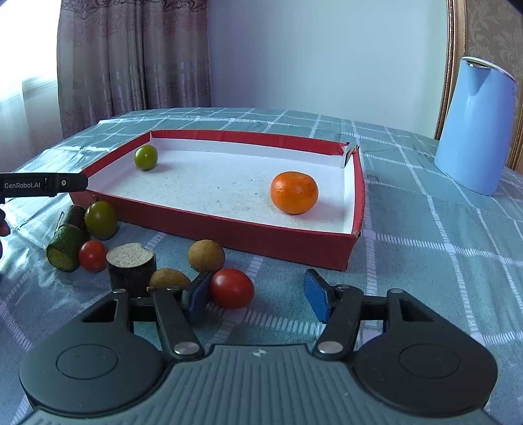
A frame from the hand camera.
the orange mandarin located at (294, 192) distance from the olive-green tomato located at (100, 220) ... 17.8cm.
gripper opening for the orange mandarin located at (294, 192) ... 4.5cm.
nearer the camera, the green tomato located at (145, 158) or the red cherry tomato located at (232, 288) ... The red cherry tomato.
